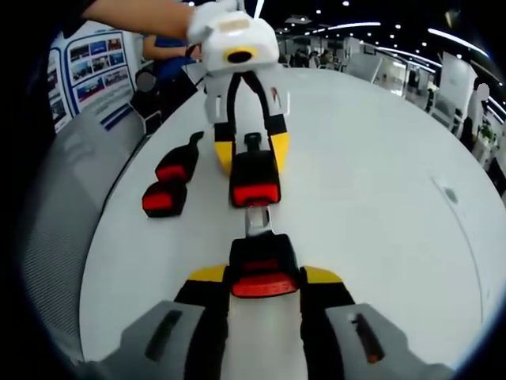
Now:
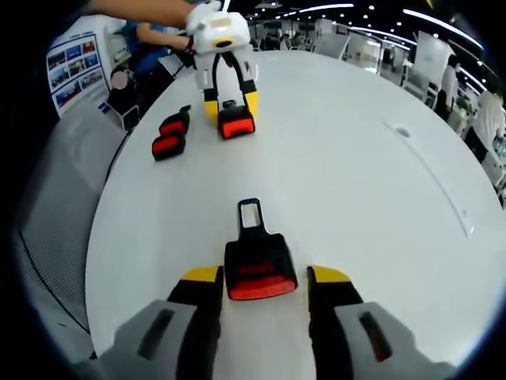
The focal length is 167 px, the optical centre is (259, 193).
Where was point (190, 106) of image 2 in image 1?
[202, 134]
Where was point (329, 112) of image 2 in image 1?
[375, 166]
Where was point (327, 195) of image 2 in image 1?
hidden
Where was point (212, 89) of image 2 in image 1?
[226, 123]
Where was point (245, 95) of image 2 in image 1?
[271, 137]
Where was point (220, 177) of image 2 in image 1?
hidden
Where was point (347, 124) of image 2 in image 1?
[397, 188]
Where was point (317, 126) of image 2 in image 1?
[362, 192]
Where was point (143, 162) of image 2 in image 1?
[137, 210]
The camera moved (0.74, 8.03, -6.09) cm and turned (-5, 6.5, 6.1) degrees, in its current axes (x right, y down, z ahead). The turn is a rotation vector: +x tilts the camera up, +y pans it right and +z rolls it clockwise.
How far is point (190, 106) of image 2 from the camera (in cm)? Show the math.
Match in image 1: (202, 134)
Lens distortion: too large to triangulate
Depth by eye ≈ 34.0 cm
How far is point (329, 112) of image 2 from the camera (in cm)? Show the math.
Match in image 1: (375, 166)
Lens distortion: too large to triangulate
Depth by eye ≈ 27.4 cm
